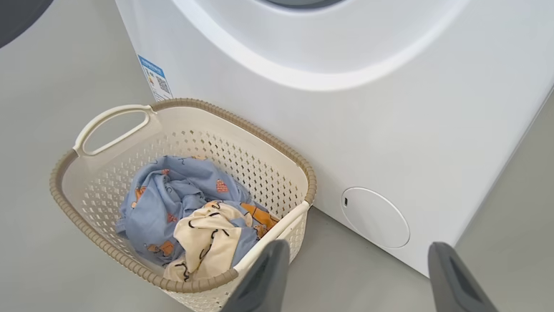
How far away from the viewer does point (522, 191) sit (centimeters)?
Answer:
52.7 centimeters
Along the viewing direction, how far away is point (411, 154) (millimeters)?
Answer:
323 millimeters
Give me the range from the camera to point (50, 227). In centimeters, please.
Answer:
55.0 centimeters
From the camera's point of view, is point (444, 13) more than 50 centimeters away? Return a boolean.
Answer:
false
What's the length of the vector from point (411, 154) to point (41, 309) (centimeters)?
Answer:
47.0 centimeters
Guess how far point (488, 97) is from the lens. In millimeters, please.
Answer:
239 millimeters
